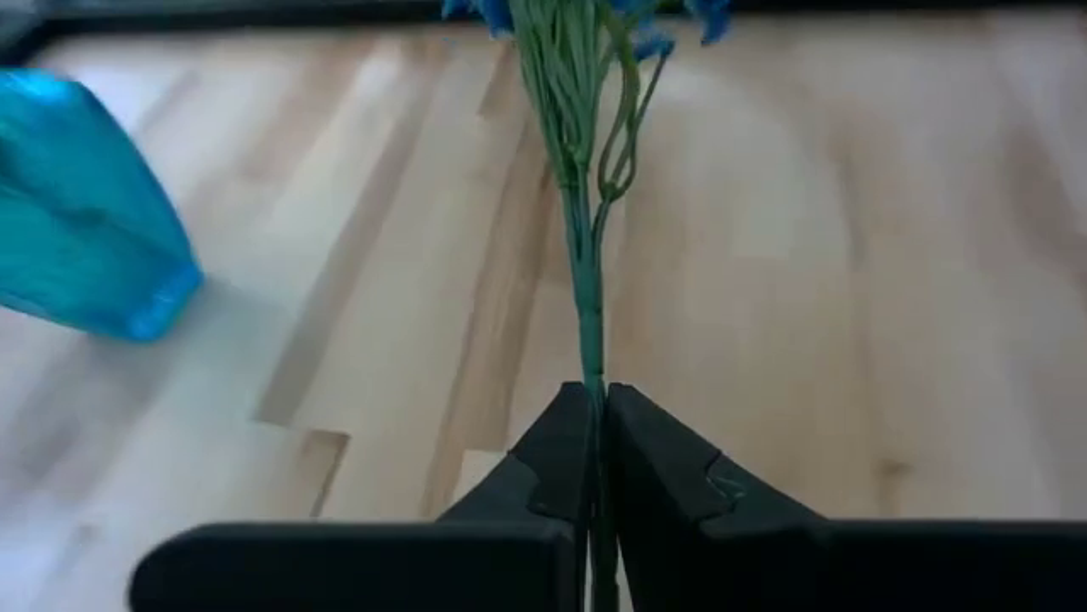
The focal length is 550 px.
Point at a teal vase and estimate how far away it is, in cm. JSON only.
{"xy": [99, 271], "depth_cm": 20.9}
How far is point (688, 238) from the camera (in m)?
0.229
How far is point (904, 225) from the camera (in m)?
0.220
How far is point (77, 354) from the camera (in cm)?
23.4
